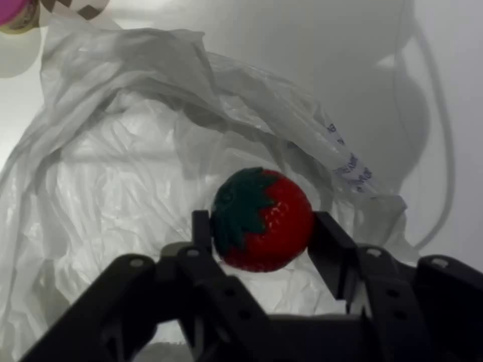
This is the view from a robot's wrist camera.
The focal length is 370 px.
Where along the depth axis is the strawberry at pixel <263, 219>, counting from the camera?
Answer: 5.8 inches
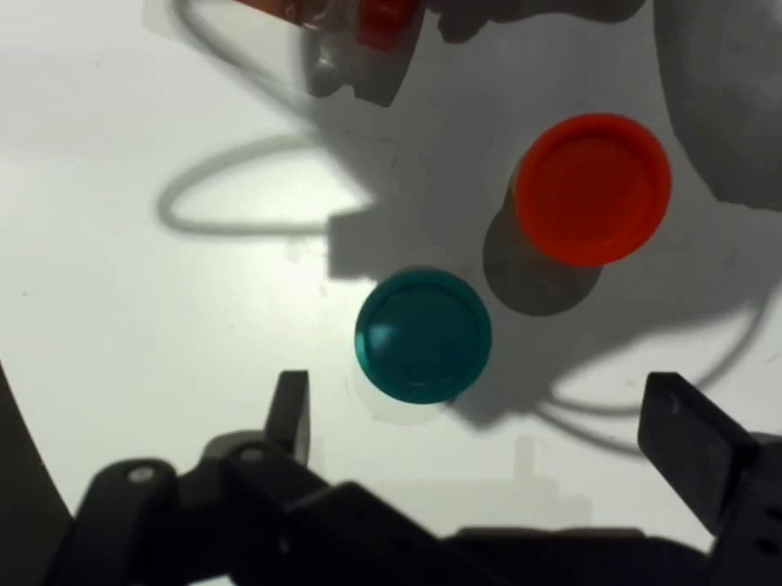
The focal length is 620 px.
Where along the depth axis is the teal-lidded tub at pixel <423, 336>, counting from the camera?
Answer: 8.9 inches
